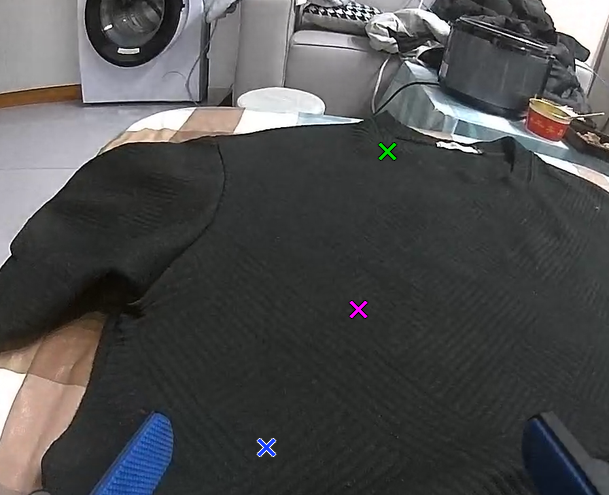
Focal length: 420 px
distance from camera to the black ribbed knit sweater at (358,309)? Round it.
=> Around 28 centimeters.
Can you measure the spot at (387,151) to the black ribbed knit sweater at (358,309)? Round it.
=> I get 27 centimeters.
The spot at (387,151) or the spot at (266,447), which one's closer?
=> The spot at (266,447) is nearer the lens.
